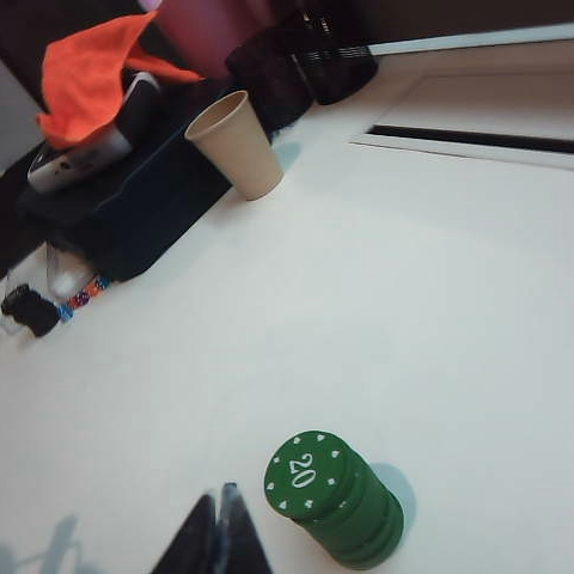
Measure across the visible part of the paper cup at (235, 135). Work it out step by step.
Real size ≈ 10.8 cm
Opposite edges: (208, 107), (280, 181)
Size in the image = √((280 - 208)² + (181 - 107)²) = 103 px
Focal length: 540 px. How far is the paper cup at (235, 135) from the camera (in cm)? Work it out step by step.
Distance = focal length · real size / size in the image = 540 · 10.8 / 103 = 56.6 cm
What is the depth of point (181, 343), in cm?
45.5
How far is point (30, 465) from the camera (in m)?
0.45
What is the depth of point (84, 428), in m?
0.45
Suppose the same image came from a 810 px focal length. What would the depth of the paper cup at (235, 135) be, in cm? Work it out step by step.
Distance = focal length · real size / size in the image = 810 · 10.8 / 103 = 84.9 cm
